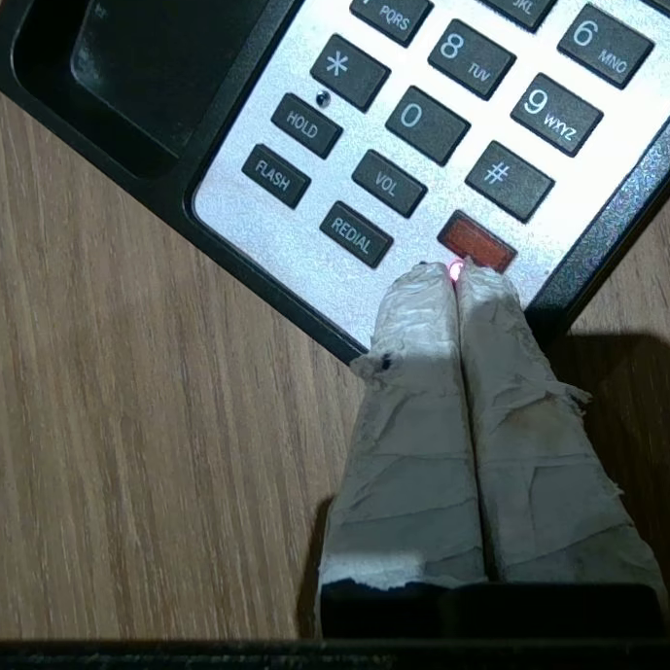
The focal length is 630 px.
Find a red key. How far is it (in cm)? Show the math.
Position in the image: (478, 242)
Opposite edges: (446, 224), (507, 267)
Apparent size = sqrt((507 - 446)^2 + (267 - 224)^2) = 75 px
Actual size ≈ 1.5 cm
Distance = focal length * actual size / apparent size = 630 * 1.5 / 75 = 12.6 cm
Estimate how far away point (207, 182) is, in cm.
14.2
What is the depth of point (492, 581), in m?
0.07
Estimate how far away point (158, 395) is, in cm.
17.7
